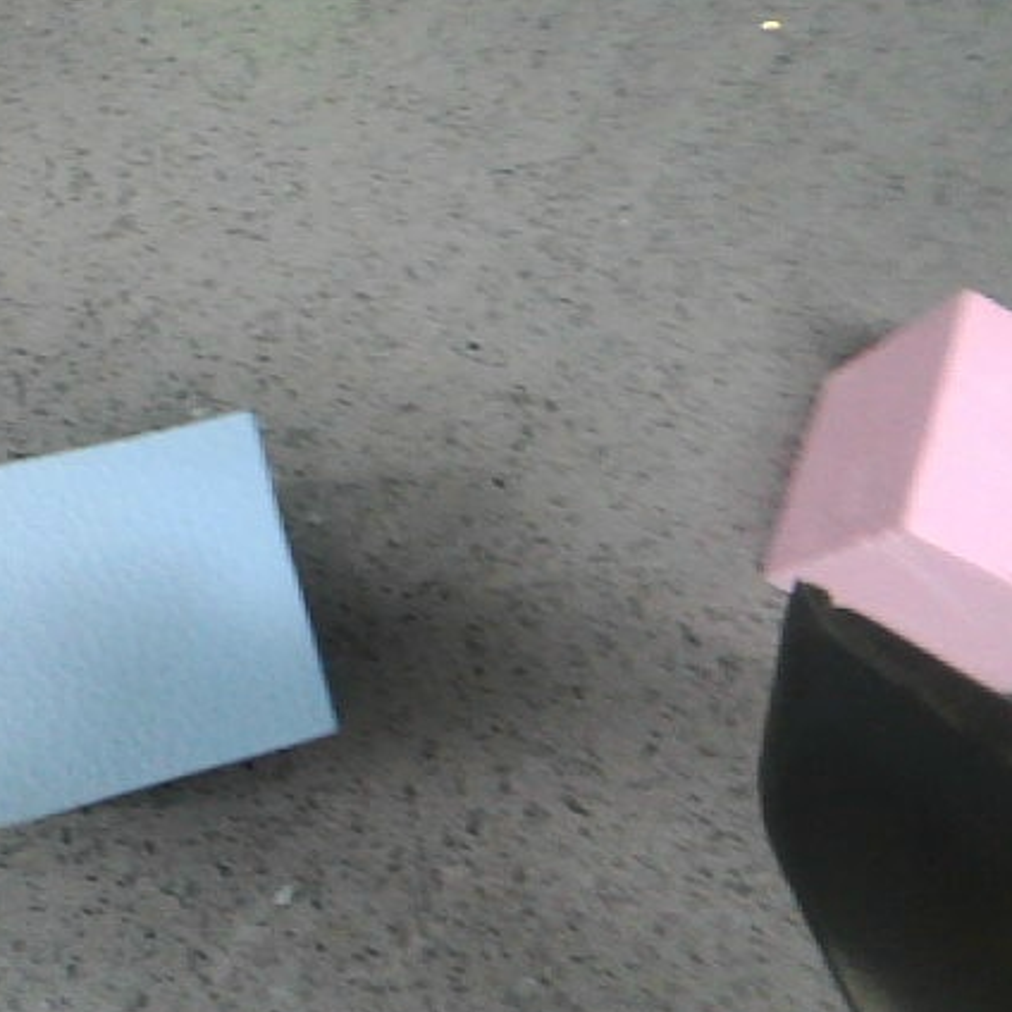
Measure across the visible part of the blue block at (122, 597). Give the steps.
Real size ~ 5.9 cm
Edge pixels: (90, 450), (162, 781)
Size in the image = sqrt((162 - 90)**2 + (781 - 450)**2) = 339 px
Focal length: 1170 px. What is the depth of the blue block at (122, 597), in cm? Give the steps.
Distance from the camera = focal length * real size / size in the image = 1170 * 5.9 / 339 = 20.4 cm
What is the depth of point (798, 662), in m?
0.10
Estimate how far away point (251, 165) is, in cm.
30.5
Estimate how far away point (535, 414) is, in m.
0.30
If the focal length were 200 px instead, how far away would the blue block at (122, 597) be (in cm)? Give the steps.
Distance from the camera = focal length * real size / size in the image = 200 * 5.9 / 339 = 3.5 cm
